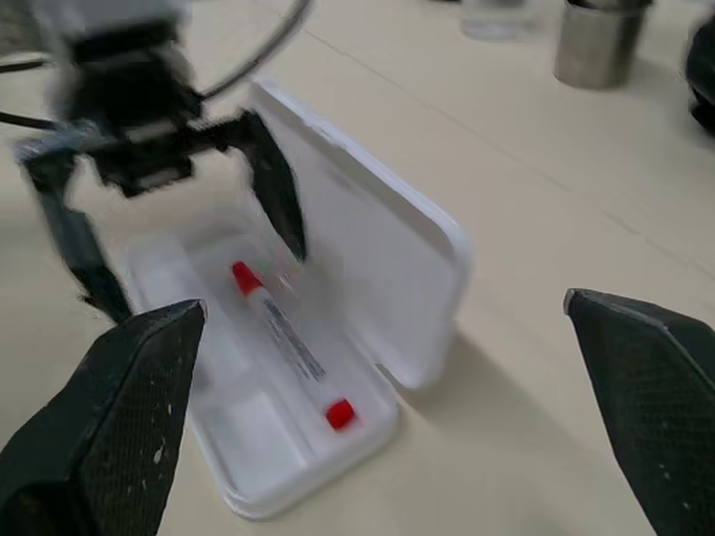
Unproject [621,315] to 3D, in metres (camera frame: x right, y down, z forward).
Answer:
(0.042, 0.008, 0.085)

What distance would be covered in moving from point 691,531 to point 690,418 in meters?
0.01

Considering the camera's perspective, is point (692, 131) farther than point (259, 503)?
Yes

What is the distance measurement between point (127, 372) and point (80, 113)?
0.610 ft

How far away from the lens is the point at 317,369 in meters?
0.27

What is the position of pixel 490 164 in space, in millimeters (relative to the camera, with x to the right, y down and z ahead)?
(102, -80, 410)

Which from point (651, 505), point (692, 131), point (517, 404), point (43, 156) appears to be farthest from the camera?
point (692, 131)

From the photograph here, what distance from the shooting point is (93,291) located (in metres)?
0.21

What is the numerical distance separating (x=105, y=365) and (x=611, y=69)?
1.667 ft

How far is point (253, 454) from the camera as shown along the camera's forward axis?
245 millimetres

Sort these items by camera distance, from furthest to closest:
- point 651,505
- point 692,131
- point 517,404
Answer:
point 692,131 > point 517,404 > point 651,505

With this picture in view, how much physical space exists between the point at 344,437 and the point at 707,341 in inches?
7.67

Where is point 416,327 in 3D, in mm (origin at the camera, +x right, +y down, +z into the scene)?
(26, 27, 240)

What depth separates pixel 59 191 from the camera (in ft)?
0.67

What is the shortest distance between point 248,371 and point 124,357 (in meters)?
0.21

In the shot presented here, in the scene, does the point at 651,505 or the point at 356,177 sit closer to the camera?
the point at 651,505

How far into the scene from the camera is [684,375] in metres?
0.07

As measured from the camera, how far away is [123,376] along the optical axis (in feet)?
0.22

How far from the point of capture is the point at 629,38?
1.469ft

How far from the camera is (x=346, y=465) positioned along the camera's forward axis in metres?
0.24

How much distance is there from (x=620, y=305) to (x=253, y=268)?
26.2 cm

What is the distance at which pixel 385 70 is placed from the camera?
0.54 m

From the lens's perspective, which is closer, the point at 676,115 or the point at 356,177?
the point at 356,177
